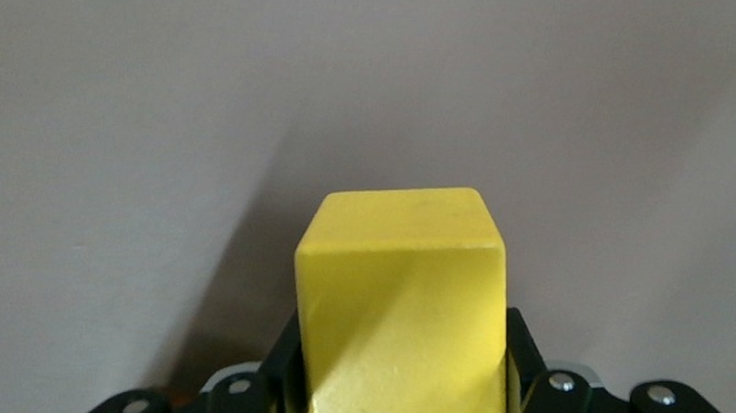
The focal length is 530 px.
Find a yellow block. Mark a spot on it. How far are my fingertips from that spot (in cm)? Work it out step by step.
Where the fingertips would meet: pixel (408, 331), depth ~ 16.4 cm
Yellow block: pixel (402, 300), depth ~ 12.4 cm
Forward = object depth - fingertip depth = 12.4 - 16.4 = -4.0 cm
Right of the fingertips ~ 0.1 cm
Down from the fingertips ~ -2.2 cm
Total distance = sqrt(forward**2 + right**2 + down**2) = sqrt((-4.0)**2 + 0.1**2 + (-2.2)**2) = 4.6 cm
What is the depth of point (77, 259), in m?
0.40
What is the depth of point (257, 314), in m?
0.43
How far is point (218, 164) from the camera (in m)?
0.40
